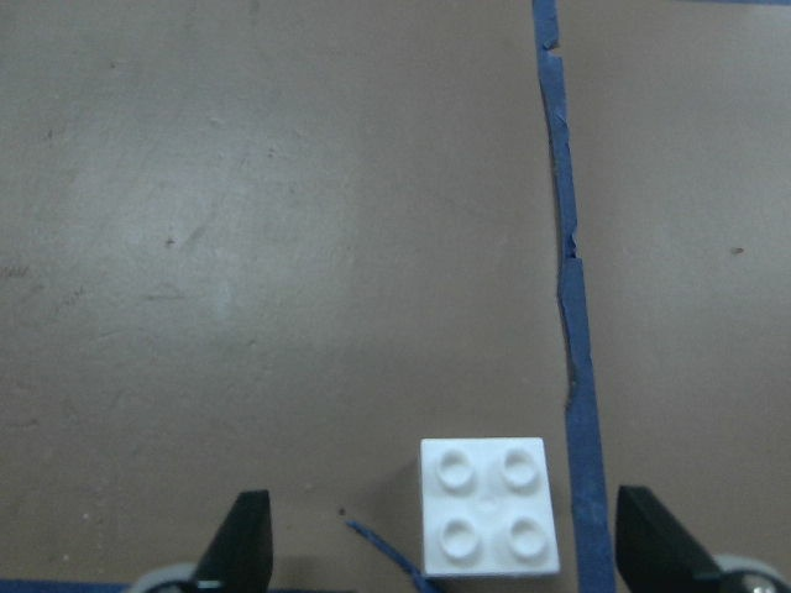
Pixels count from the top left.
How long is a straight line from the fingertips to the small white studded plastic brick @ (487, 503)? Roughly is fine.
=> 1in
